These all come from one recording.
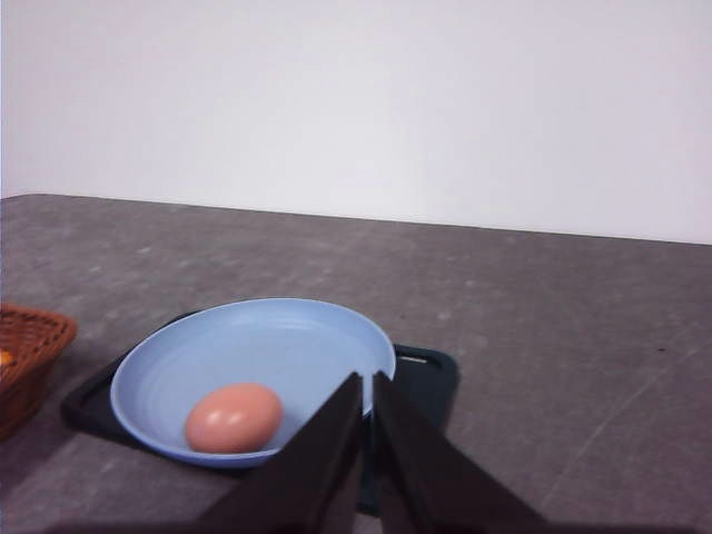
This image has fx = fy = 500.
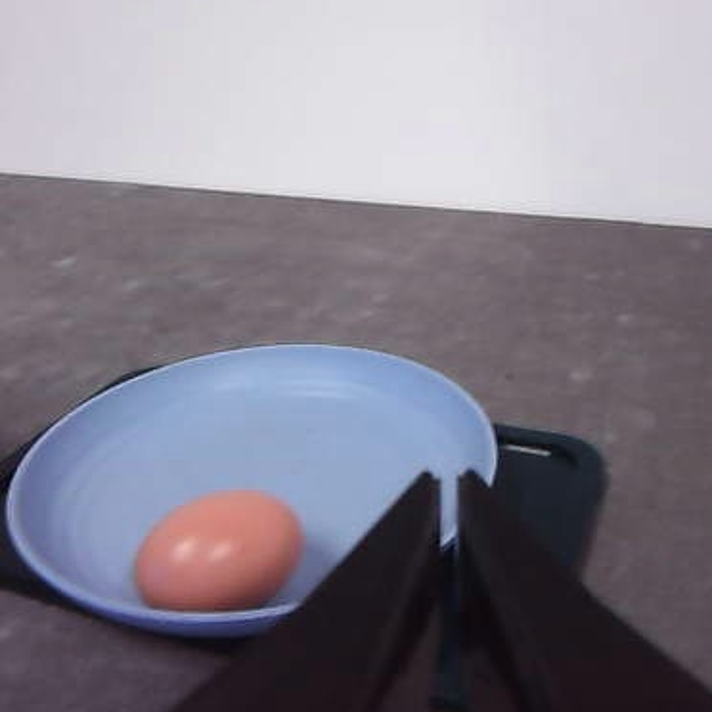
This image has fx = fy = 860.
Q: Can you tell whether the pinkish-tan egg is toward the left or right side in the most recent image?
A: left
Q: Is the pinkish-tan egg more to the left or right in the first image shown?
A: left
